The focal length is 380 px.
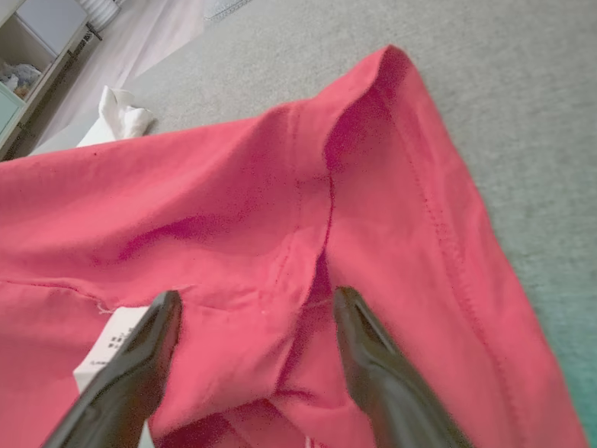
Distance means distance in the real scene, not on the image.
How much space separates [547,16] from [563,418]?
0.136m

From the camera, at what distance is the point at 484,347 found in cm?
9.6

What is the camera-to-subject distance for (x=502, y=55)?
14.8 cm

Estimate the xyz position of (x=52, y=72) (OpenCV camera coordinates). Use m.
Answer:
(-1.559, -0.969, 2.324)

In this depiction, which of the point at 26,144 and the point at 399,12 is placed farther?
the point at 26,144

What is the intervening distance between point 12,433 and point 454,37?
255 mm

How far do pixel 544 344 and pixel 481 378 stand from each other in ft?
0.055

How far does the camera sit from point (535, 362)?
8.8 cm

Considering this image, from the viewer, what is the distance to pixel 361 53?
18.9 centimetres

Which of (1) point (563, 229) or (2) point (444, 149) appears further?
(2) point (444, 149)

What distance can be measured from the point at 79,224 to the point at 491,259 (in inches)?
6.22

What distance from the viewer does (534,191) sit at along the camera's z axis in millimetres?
116

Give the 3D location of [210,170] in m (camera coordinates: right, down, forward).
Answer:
(-0.032, -0.019, 0.137)

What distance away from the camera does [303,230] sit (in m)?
0.135

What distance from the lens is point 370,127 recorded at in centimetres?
14.6

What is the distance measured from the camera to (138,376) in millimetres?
73

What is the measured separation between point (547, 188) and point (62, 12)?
125.62 inches

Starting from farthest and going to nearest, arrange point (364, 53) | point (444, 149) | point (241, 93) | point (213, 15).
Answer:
1. point (213, 15)
2. point (241, 93)
3. point (364, 53)
4. point (444, 149)

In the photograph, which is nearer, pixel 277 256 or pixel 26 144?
pixel 277 256

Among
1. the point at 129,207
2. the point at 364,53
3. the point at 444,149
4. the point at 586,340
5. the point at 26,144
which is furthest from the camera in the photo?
the point at 26,144

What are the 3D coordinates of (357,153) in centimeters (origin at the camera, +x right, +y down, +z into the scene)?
(2.0, -2.5, 14.2)

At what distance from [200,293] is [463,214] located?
0.288ft

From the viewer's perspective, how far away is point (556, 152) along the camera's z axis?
0.392ft
